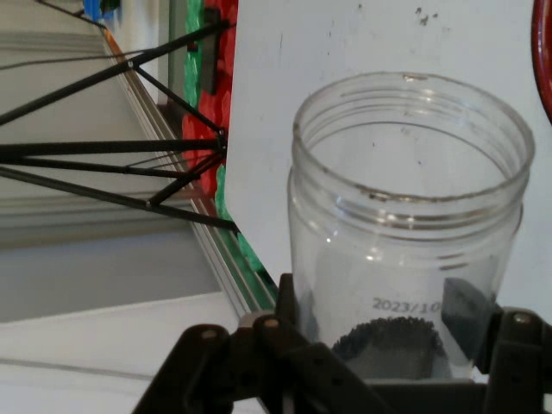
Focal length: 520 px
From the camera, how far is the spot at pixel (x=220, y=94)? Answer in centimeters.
The spot at pixel (x=220, y=94) sits about 101.6 centimeters away.
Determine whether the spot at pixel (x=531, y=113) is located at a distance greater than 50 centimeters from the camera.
No.
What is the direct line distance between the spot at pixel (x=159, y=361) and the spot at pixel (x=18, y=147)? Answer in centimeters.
Approximately 40.7 centimeters.
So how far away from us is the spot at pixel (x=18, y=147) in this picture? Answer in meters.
0.839 meters, roughly.
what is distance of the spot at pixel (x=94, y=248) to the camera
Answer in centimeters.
107.3 centimeters, roughly.
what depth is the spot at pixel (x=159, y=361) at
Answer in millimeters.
About 820 millimeters.
